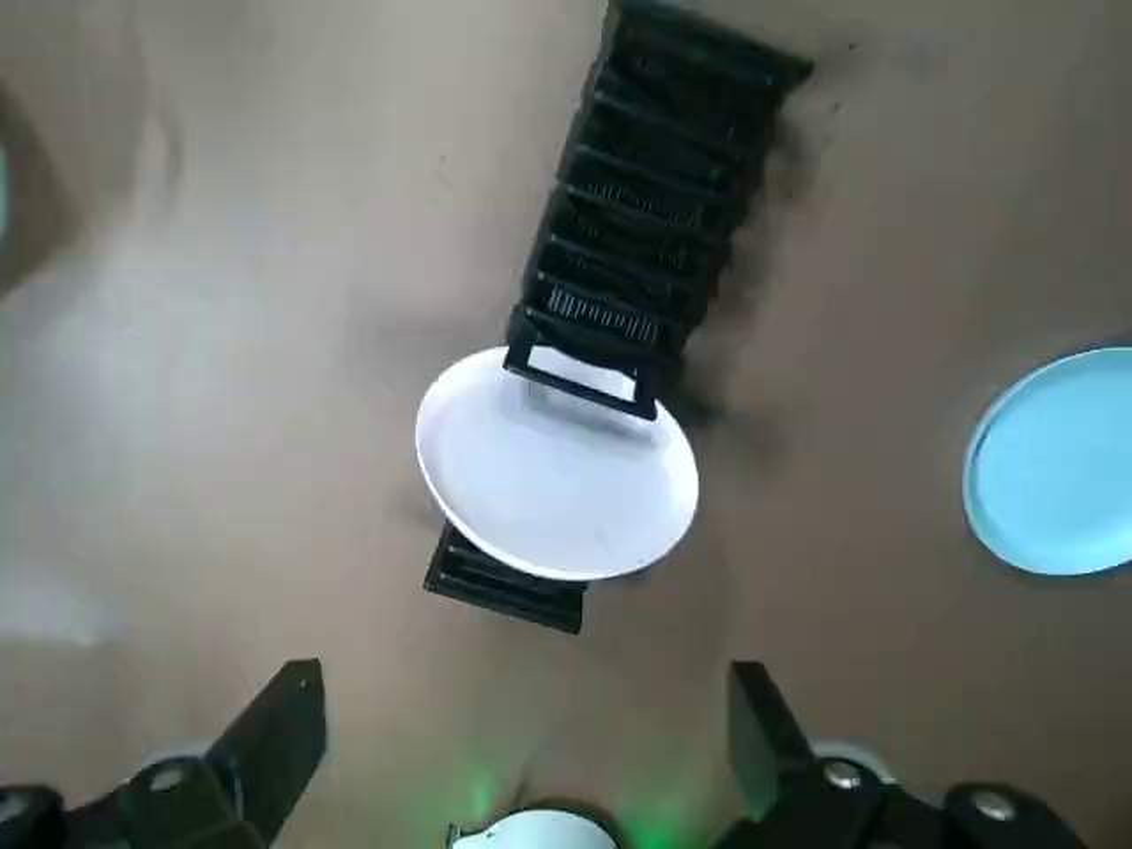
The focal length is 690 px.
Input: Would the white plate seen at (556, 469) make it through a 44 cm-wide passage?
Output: Yes
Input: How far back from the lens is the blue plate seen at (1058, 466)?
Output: 52.4 cm
